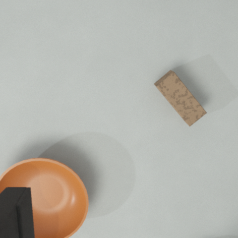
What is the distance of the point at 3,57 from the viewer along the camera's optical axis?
365mm

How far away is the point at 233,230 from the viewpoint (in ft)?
1.417

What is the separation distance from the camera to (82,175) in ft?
1.327

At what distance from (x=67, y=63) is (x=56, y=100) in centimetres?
4.6

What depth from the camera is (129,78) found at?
14.81 inches

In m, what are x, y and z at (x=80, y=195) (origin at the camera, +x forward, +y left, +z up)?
(0.395, 0.049, -0.096)

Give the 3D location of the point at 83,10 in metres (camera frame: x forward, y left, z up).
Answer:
(0.356, 0.041, 0.124)

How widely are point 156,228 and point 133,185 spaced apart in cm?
7.3

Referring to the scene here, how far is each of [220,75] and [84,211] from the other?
0.235 metres

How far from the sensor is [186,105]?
36.3cm

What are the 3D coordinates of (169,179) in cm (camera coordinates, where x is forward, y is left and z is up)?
(41.0, -6.6, -7.9)

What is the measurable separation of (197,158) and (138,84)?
0.408 feet

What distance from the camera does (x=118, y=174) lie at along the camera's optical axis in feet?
1.332

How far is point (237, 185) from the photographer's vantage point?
0.416 meters

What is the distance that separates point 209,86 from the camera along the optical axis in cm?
38.2

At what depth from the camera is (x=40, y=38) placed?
1.186 feet
